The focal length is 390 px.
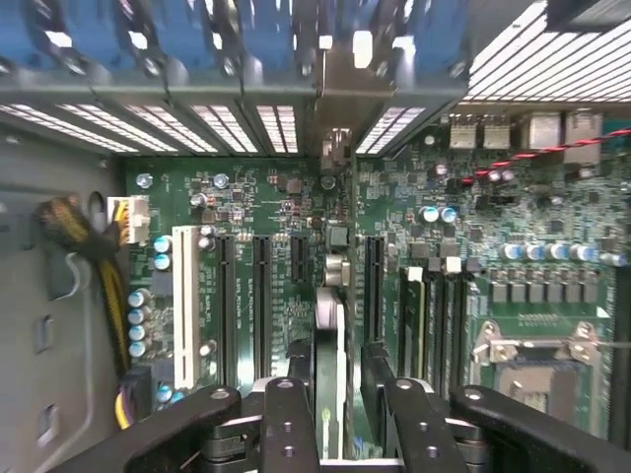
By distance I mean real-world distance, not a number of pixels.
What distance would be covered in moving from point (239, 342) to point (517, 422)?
0.514 feet

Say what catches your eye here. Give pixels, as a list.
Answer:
- thin black gpu card [330, 324]

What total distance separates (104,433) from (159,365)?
41mm

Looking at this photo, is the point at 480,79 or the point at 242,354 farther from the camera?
the point at 242,354

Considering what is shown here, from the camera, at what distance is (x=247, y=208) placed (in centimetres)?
21.3

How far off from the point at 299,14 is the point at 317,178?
0.127 meters

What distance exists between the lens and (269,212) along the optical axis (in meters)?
0.213

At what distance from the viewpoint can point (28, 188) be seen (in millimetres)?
147

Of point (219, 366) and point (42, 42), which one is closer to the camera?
point (42, 42)

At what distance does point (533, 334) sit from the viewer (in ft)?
0.721

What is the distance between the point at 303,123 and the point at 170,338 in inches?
5.68

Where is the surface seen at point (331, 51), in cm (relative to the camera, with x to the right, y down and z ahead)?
(0.5, -5.0, 10.1)

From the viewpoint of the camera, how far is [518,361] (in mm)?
219

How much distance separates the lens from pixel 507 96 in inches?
6.71

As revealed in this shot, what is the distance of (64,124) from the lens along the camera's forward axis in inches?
5.51

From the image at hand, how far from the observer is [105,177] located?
20.3 cm

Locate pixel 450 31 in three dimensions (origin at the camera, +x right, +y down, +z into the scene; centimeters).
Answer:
(3.2, -4.9, 8.9)

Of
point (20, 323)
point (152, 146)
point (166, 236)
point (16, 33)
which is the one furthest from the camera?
point (166, 236)
